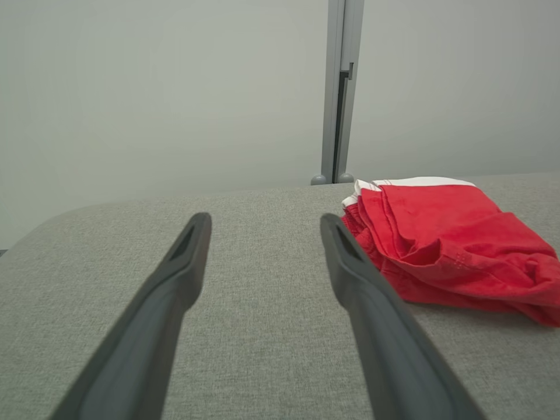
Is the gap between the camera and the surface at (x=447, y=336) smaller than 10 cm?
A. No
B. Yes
A
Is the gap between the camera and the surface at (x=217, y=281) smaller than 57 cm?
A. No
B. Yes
B
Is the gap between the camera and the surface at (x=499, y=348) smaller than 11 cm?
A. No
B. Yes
A
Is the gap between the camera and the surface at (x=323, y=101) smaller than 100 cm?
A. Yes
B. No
A
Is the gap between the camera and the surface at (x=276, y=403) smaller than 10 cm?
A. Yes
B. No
B
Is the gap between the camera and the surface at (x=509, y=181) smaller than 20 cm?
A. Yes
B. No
B
